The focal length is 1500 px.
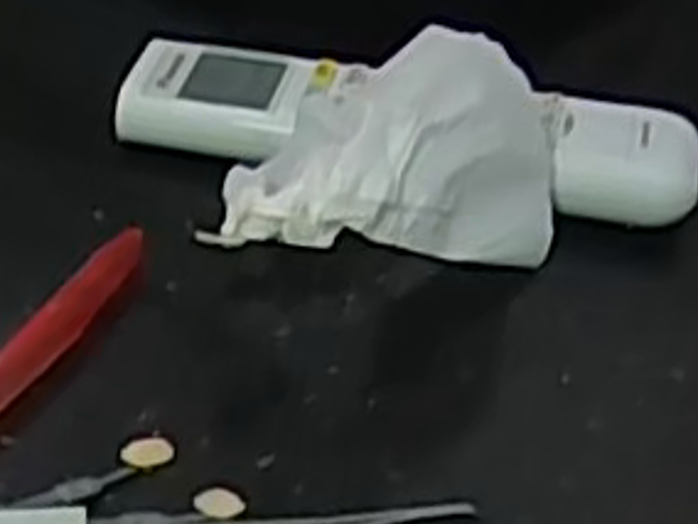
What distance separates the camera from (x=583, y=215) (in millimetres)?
458

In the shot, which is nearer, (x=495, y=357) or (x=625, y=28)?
(x=495, y=357)

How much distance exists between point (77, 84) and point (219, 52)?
8.21 inches

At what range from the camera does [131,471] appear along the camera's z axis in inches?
12.93

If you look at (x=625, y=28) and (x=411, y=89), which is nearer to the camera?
(x=411, y=89)

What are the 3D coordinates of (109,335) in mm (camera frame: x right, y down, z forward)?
(-59, 18, 366)

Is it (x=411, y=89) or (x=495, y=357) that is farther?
(x=411, y=89)

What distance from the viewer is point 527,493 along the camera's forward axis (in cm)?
33.4

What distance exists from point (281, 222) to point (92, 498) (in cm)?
9.9

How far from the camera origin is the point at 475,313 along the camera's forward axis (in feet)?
1.31

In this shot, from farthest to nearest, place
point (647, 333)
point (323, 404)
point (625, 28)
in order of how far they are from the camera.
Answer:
point (625, 28)
point (647, 333)
point (323, 404)

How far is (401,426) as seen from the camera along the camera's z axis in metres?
0.35

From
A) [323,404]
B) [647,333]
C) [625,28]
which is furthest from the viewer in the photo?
[625,28]

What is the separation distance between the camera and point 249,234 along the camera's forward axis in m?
0.39

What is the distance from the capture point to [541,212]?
44.0 cm

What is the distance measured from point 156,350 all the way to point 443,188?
3.79 inches

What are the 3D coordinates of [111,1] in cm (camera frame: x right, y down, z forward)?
(-10.1, -11.0, 63.7)

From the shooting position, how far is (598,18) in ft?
2.14

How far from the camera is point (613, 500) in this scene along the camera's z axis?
0.34 metres

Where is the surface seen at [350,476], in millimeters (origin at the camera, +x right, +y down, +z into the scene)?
(0, 48, 337)

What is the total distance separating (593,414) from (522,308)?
0.05 metres

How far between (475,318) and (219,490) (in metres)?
0.10

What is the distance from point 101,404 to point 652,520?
12.6 cm
